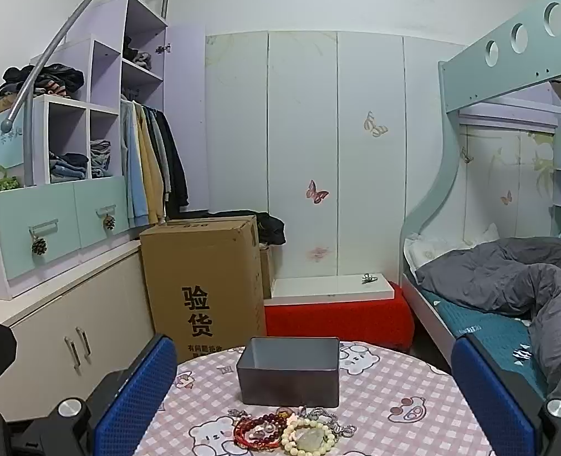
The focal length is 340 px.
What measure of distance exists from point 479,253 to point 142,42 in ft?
7.420

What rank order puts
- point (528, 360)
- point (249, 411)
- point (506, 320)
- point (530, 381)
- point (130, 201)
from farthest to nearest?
point (130, 201)
point (506, 320)
point (528, 360)
point (530, 381)
point (249, 411)

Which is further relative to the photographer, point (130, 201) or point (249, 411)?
point (130, 201)

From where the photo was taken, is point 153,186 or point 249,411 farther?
point 153,186

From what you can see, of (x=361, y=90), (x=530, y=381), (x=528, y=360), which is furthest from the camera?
(x=361, y=90)

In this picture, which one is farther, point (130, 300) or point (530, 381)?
point (130, 300)

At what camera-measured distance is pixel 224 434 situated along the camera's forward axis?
1.297 feet

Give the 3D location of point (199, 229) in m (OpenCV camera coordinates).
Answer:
(-0.308, 0.004, 1.284)

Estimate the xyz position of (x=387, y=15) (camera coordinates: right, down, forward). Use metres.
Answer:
(0.616, -1.306, 1.730)

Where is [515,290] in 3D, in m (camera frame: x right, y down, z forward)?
(0.932, 0.247, 1.119)

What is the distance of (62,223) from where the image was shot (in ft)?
3.204

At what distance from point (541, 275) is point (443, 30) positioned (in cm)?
160.2

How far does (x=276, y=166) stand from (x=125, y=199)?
875 millimetres

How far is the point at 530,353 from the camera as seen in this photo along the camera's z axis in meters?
0.872

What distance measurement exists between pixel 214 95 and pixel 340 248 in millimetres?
1160

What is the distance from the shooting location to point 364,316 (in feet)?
5.421

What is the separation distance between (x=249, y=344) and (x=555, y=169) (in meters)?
2.300

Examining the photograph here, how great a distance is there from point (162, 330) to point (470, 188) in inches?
72.91

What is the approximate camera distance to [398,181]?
1.883 m

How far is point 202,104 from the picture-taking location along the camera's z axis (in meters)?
1.814

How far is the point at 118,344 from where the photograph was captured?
3.610 feet

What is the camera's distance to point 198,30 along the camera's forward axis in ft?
5.691

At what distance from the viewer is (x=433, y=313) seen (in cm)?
137.3
